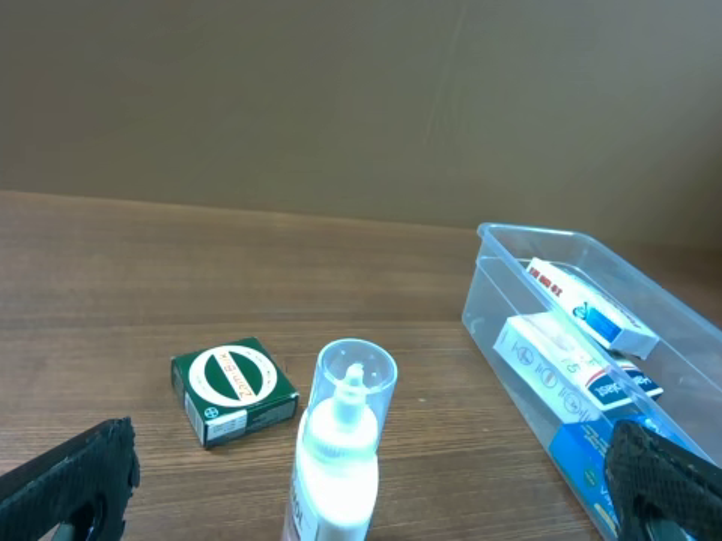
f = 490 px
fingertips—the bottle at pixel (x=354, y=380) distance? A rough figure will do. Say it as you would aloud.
three inches

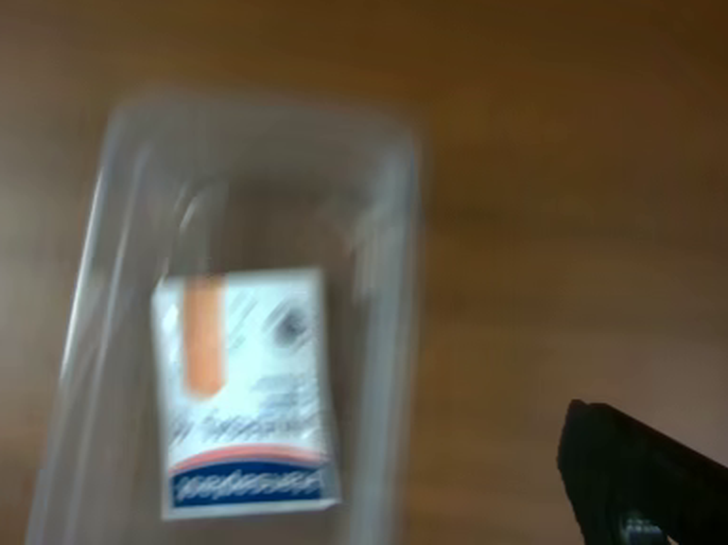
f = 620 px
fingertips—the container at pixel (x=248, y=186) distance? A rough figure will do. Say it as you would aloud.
nine inches

